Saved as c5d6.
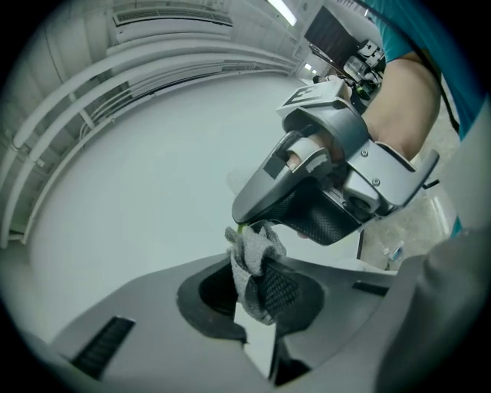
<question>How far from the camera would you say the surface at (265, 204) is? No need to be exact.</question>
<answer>12cm.</answer>
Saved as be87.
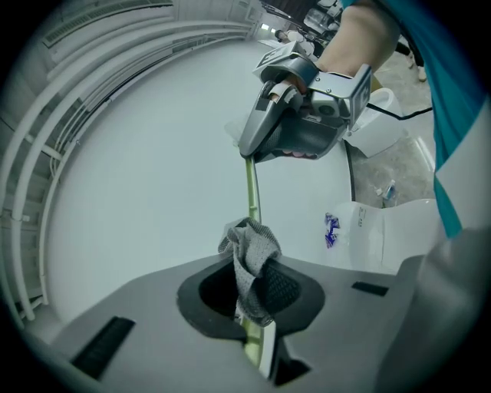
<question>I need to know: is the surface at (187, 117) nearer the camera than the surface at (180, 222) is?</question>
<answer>No.</answer>
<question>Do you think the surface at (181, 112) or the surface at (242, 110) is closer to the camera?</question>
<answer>The surface at (181, 112).</answer>
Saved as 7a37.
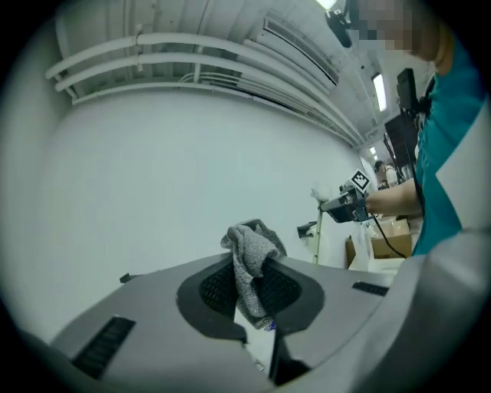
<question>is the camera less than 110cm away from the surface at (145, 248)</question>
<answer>Yes.</answer>
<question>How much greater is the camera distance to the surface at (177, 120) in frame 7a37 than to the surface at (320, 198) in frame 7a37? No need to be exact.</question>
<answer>37cm.</answer>
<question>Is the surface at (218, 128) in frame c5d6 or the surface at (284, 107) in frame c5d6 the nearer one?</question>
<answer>The surface at (284, 107) in frame c5d6.</answer>
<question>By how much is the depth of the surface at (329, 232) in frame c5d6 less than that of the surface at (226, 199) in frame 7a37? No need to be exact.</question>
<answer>59cm.</answer>
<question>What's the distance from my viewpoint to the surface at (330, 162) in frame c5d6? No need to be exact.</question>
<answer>10cm.</answer>
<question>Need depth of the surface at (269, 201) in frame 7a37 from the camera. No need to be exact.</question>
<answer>84cm.</answer>
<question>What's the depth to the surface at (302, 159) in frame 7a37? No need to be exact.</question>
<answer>119cm.</answer>
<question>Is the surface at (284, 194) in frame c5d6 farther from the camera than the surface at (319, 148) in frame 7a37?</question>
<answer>No.</answer>
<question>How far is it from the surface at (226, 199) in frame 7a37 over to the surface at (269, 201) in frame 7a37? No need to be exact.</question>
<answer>32cm.</answer>
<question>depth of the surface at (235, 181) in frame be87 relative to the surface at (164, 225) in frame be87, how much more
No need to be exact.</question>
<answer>16cm.</answer>
